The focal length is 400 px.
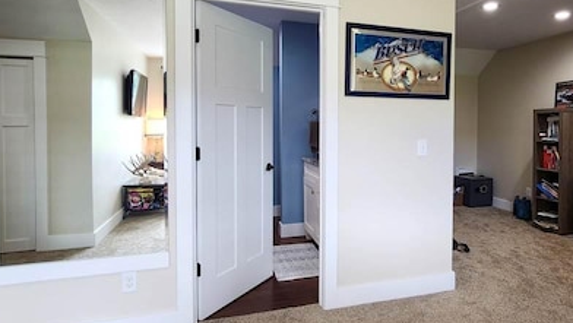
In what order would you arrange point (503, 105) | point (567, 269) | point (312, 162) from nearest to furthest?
point (567, 269), point (312, 162), point (503, 105)

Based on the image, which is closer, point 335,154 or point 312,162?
point 335,154

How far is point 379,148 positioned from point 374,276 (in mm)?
890

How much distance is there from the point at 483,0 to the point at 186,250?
3.09m

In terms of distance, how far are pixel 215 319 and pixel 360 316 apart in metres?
0.90

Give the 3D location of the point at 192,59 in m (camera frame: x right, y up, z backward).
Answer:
(-0.53, 0.60, -2.41)

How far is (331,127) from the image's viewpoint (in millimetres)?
2576

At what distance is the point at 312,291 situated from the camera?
9.82ft

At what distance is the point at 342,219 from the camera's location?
8.72 ft

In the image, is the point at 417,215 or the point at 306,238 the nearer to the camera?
the point at 417,215

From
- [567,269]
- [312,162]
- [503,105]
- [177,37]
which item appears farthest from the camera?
[503,105]

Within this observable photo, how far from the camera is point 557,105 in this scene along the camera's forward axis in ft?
14.5

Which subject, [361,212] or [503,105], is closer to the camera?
[361,212]

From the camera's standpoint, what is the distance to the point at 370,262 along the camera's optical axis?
8.95 feet

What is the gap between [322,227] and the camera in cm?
267

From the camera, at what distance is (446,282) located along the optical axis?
9.30 ft

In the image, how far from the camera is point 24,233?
2.46m

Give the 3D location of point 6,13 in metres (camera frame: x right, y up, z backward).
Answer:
(-1.44, 0.79, -2.32)

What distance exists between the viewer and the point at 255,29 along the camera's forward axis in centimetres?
295

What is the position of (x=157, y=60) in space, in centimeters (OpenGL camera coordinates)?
(-73, 60, -244)

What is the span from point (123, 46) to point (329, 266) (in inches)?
73.5

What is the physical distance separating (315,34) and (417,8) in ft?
6.03

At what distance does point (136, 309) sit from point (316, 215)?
1.87 meters
